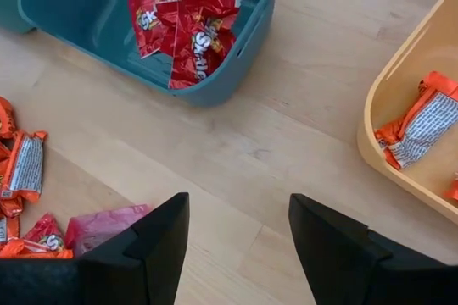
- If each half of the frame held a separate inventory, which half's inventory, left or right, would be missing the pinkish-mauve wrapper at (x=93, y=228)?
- Right.
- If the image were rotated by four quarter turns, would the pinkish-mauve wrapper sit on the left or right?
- Left.
